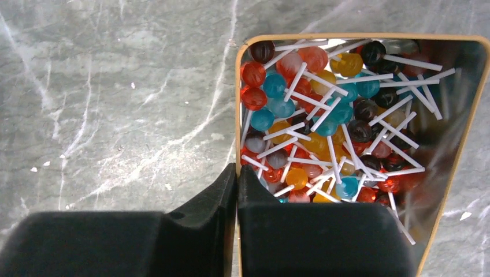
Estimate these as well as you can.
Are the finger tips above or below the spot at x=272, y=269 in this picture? above
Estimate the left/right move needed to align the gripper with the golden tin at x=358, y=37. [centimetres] right 6.6 centimetres
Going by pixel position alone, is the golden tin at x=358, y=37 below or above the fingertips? above
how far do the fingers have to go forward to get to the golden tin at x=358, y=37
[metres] about 0.050 metres
